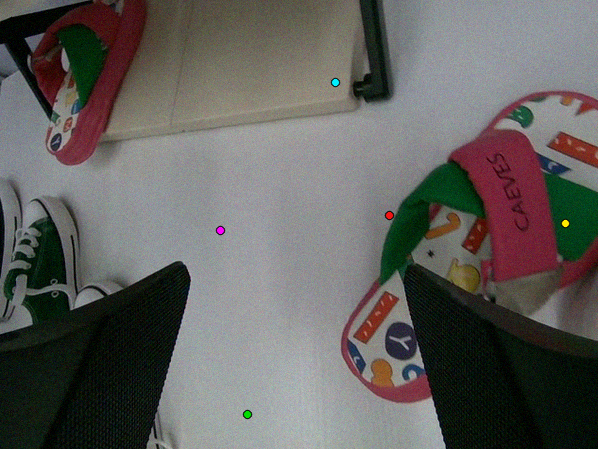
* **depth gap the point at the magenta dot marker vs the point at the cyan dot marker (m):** 0.071
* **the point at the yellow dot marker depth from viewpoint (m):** 0.216
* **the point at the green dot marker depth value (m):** 0.356
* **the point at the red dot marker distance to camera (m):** 0.321
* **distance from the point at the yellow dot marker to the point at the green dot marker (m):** 0.311
